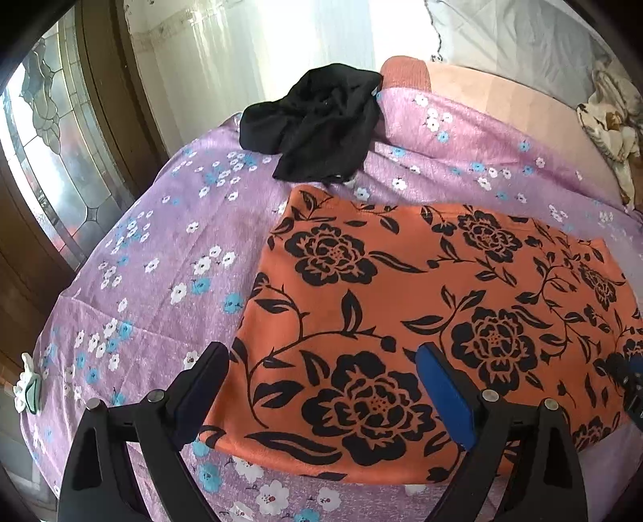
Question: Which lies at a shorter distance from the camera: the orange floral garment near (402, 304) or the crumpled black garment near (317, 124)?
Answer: the orange floral garment

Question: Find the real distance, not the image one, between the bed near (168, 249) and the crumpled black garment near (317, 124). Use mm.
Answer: approximately 285 mm

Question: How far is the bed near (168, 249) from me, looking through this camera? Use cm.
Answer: approximately 28.2 cm

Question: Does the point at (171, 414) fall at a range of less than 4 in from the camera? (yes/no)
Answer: yes

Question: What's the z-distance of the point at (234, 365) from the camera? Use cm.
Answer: approximately 13.9 cm

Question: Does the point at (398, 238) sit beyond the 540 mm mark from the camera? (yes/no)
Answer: no

